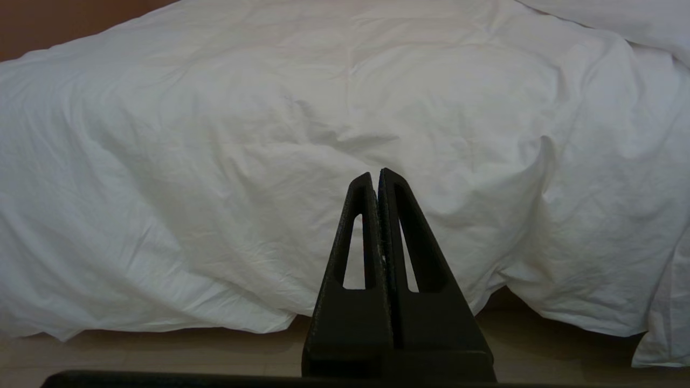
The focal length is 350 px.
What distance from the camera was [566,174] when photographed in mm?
505

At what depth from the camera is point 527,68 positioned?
549mm

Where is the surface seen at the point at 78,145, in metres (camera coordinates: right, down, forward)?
(-0.419, -0.083, 0.546)

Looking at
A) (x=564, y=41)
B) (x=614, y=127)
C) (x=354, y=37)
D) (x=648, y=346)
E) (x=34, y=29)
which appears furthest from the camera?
(x=34, y=29)

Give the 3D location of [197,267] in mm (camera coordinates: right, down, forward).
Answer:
(-251, 116, 590)

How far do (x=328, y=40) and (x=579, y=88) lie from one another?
0.458 metres

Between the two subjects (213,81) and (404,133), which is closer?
(404,133)

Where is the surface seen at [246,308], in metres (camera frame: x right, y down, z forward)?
(-0.178, 0.196, 0.627)

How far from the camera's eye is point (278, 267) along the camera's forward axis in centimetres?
57.1

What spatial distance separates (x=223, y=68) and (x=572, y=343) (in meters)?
0.930

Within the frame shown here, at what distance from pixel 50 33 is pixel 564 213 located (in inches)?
87.79

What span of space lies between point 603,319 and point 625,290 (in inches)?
2.50

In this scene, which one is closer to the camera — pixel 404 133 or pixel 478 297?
pixel 404 133

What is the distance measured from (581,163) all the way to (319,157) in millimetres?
375

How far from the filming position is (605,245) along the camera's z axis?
0.522 m

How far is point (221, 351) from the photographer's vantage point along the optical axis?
829 mm

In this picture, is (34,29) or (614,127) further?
(34,29)

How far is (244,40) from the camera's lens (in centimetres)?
72.7

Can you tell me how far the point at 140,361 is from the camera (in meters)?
0.815

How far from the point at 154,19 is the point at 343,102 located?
747mm

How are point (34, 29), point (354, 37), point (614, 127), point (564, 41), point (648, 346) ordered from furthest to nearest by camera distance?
1. point (34, 29)
2. point (354, 37)
3. point (564, 41)
4. point (648, 346)
5. point (614, 127)

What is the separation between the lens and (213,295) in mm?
608

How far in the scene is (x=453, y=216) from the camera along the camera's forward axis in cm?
51.2
